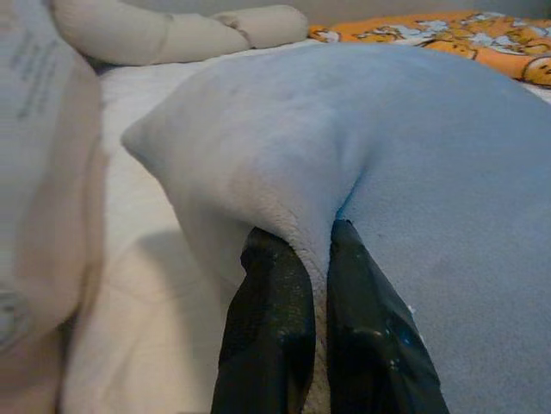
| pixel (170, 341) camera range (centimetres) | 31.4 |
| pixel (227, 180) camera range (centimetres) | 9.4 |
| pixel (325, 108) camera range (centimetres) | 12.0 |
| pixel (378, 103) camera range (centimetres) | 13.1 |
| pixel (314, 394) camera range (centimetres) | 7.0 |
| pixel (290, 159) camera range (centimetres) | 8.6 |
